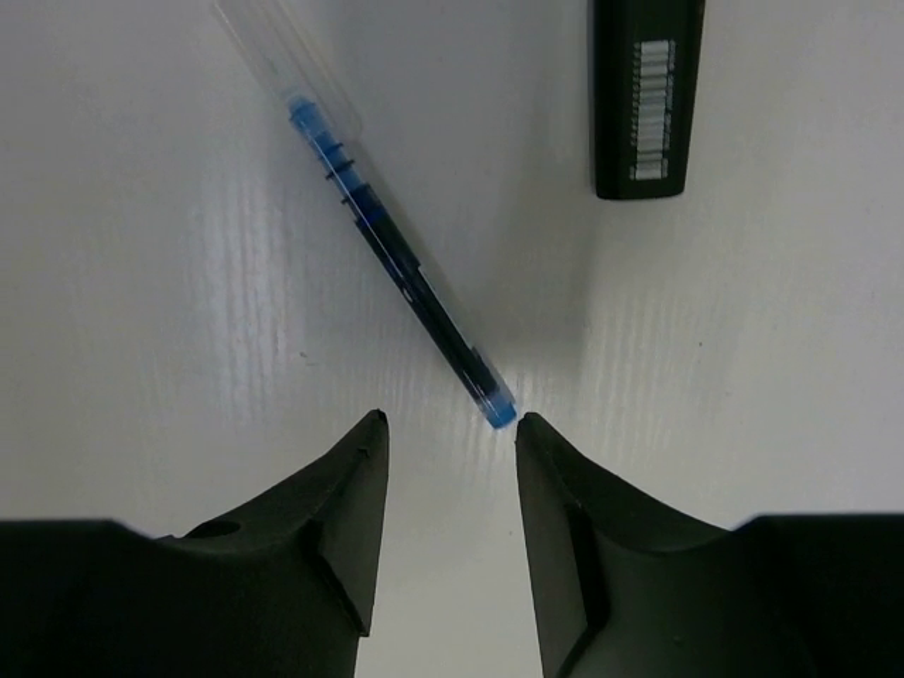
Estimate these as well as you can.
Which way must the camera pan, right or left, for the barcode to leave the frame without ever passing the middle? Left
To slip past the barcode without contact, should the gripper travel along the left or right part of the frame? Left
